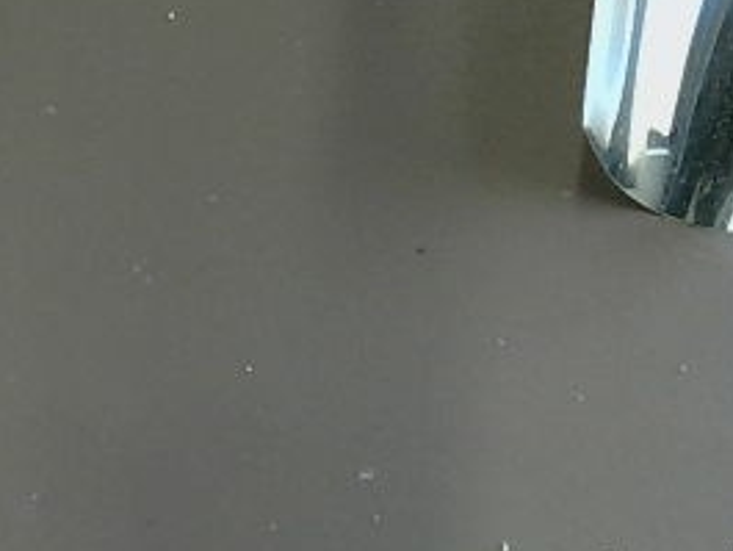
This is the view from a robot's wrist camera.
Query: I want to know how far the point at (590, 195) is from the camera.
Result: Somewhere near 35.0 cm.
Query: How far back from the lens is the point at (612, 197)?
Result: Depth: 34.9 cm.
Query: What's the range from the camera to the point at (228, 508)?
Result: That's 35.9 cm.
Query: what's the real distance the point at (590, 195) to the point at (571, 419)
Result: About 6.2 cm apart.
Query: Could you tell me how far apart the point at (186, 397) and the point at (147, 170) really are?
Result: About 6.4 cm.
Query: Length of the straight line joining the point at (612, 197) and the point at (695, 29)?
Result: Best guess: 5.2 cm.
